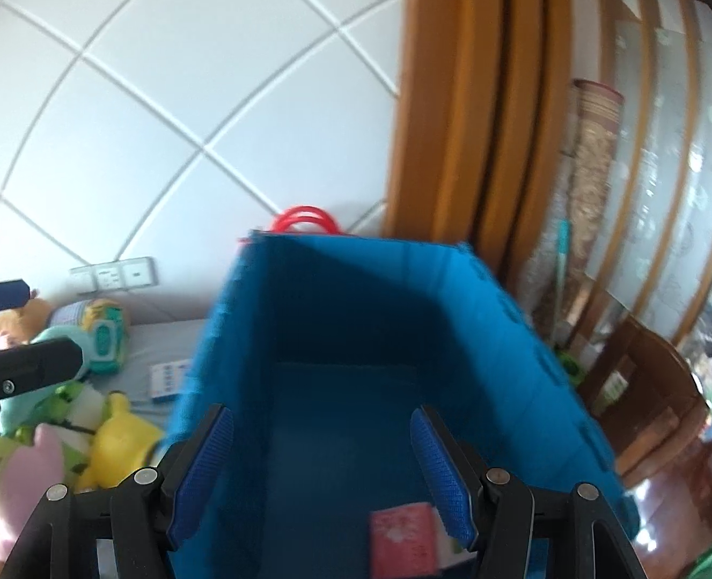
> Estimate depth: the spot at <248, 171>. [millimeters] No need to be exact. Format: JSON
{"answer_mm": 717}
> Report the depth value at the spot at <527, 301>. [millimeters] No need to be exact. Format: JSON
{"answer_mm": 1034}
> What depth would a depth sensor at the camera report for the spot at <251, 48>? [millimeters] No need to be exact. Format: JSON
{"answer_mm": 567}
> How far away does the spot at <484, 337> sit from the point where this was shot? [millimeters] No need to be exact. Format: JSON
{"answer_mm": 497}
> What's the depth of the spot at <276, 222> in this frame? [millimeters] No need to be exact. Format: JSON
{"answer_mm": 735}
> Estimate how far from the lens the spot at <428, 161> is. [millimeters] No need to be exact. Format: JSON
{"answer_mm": 726}
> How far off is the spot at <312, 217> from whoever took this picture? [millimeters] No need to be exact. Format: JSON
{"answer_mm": 724}
